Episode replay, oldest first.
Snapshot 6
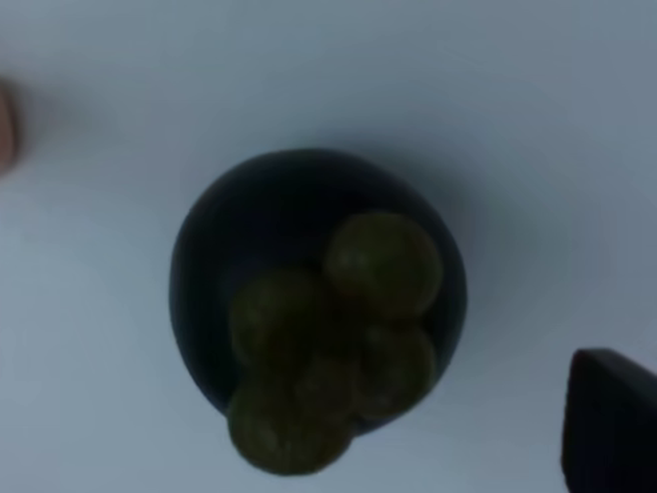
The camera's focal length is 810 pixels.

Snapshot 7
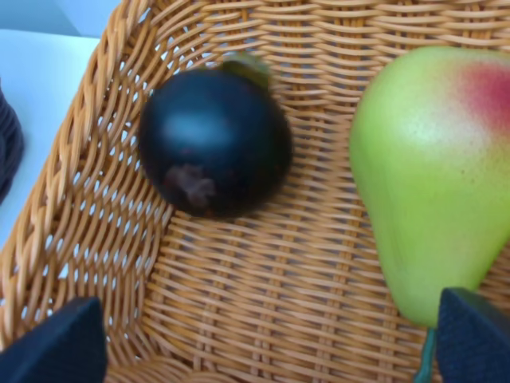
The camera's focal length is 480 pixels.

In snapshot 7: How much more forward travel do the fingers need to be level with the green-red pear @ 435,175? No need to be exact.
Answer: 5 centimeters
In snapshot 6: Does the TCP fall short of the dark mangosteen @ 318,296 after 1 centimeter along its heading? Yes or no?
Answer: yes
